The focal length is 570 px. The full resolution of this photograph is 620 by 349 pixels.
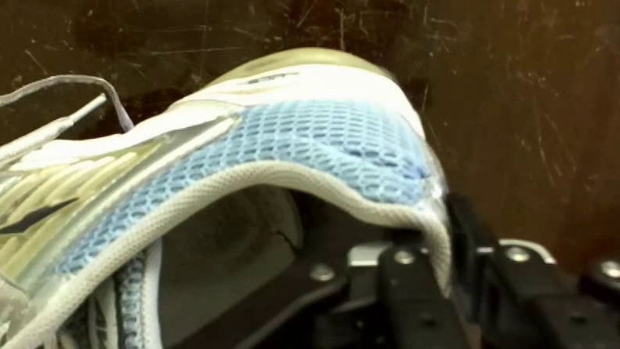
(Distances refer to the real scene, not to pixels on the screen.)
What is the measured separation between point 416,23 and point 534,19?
0.062m

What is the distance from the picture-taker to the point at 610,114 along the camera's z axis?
31.1 cm

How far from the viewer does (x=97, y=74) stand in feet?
1.038

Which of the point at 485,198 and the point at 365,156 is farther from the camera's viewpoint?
the point at 485,198

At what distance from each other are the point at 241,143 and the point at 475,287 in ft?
0.230

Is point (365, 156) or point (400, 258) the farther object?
point (365, 156)

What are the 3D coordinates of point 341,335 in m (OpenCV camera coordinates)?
(0.007, 0.034, 0.122)

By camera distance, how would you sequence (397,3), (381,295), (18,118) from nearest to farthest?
1. (381,295)
2. (397,3)
3. (18,118)

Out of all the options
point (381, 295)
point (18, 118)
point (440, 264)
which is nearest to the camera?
point (381, 295)

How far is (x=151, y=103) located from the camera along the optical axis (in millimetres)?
320

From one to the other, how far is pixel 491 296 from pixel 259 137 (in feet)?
0.234

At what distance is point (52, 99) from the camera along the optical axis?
32.2cm

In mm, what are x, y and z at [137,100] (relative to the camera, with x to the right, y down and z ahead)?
(-95, -41, 320)

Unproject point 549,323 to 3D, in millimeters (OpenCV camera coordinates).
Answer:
(40, 25, 96)

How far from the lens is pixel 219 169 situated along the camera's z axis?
0.487 ft

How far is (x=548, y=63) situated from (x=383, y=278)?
234mm

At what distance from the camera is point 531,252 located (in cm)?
12.8

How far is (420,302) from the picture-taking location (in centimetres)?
10.1

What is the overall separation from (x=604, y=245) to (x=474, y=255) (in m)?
0.237

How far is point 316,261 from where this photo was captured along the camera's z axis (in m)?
0.121

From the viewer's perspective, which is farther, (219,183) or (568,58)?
(568,58)

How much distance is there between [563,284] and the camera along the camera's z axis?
111mm

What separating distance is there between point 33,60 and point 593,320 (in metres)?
0.308
